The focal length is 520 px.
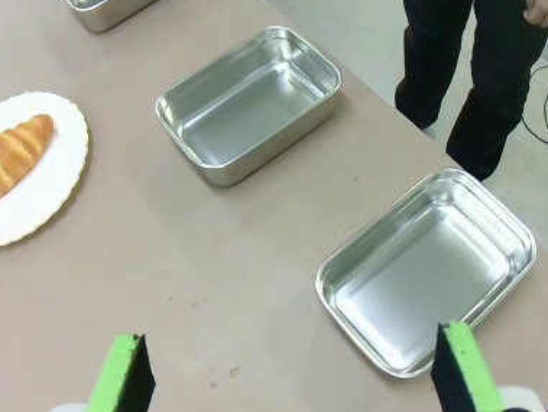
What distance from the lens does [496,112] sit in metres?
1.147

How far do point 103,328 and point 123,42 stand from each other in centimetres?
39.9

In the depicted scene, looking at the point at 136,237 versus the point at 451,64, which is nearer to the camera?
the point at 136,237

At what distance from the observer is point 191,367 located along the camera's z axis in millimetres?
473

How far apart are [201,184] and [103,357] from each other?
212 millimetres

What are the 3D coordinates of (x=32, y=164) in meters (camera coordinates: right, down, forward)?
(-0.293, -0.050, 0.587)

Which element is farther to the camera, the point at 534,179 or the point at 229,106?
the point at 534,179

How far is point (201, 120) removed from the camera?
59.8cm

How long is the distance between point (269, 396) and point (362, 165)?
0.842ft

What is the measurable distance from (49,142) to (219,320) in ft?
1.027

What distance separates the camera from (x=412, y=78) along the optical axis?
4.534ft

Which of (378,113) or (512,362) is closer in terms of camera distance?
(512,362)

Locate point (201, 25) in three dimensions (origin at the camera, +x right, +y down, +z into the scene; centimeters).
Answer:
(-9.8, -24.6, 67.9)

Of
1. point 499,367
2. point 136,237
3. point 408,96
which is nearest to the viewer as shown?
point 499,367

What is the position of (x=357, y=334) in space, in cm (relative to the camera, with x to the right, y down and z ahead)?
(7.2, 11.0, 43.4)

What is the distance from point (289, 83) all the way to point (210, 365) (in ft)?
1.092

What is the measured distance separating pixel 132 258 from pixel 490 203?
361mm

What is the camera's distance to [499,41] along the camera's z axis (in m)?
0.948

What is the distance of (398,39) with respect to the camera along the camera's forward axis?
72.72 inches

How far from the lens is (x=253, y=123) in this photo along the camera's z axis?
1.931 ft

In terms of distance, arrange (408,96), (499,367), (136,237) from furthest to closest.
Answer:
(408,96) > (136,237) > (499,367)

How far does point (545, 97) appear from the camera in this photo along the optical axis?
1627mm

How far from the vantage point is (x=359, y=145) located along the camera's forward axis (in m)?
0.562
